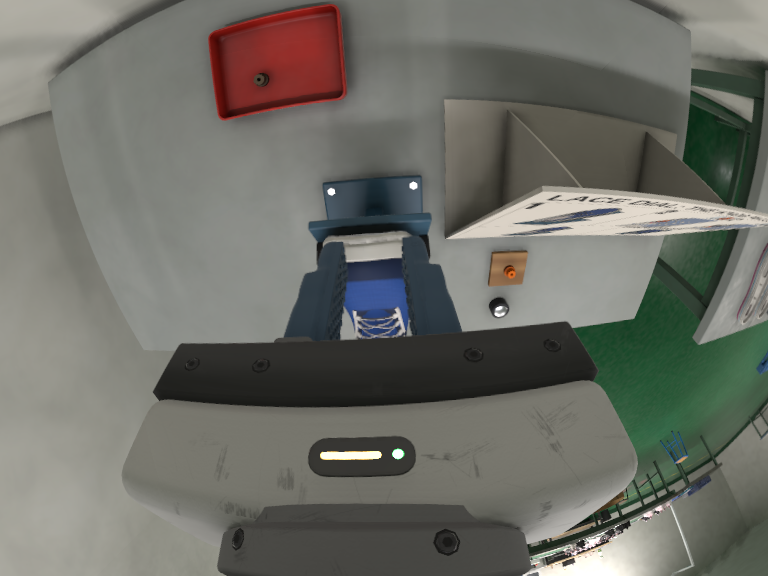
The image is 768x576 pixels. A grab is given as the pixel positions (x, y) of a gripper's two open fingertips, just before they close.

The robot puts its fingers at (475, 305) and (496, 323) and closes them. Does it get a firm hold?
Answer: No

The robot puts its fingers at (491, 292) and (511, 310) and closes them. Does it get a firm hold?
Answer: Yes

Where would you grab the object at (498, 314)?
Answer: [[484, 312], [511, 298]]

